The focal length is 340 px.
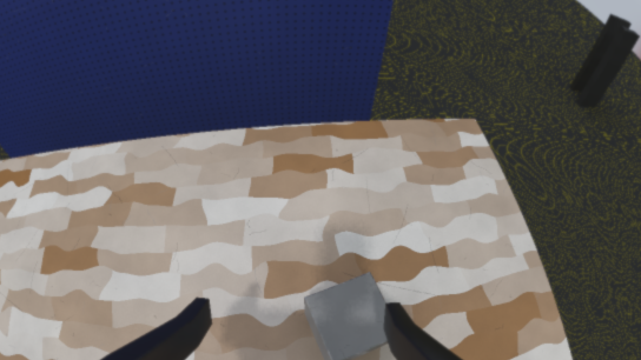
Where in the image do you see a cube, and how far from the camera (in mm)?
(347,319), 164 mm

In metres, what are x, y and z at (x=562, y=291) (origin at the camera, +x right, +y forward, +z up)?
(1.036, 1.134, -0.475)

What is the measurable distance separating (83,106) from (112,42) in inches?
7.59

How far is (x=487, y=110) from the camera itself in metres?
1.77

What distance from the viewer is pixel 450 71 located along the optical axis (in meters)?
1.97

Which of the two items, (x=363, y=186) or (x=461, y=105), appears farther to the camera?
(x=461, y=105)

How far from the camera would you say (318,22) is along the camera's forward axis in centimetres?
55.6

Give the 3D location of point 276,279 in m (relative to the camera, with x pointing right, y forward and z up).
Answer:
(-0.029, 0.215, -0.065)

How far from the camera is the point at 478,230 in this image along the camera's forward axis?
0.24 m

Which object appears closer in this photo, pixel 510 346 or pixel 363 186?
pixel 510 346

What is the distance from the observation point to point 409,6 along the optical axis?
98.83 inches

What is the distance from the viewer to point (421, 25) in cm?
231.3

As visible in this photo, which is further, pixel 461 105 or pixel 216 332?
pixel 461 105

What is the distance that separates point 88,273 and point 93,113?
584 mm

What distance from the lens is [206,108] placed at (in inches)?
26.89

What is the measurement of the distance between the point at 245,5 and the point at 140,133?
1.307ft

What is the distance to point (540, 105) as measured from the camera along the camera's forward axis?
185.2 cm

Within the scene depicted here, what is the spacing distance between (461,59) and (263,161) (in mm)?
2209
